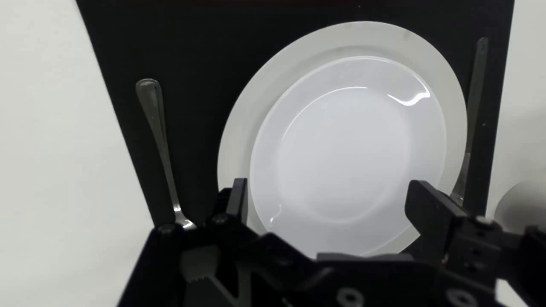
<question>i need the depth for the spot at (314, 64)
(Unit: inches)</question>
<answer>9.1 in</answer>
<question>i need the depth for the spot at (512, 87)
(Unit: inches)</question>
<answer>12.1 in</answer>
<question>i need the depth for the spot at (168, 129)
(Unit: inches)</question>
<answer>9.4 in</answer>
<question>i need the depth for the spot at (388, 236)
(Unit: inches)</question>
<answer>12.1 in</answer>
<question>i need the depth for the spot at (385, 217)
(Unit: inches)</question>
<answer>12.0 in</answer>
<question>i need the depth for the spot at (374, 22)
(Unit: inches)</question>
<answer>8.9 in</answer>
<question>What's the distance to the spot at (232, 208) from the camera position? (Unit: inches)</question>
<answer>4.9 in</answer>
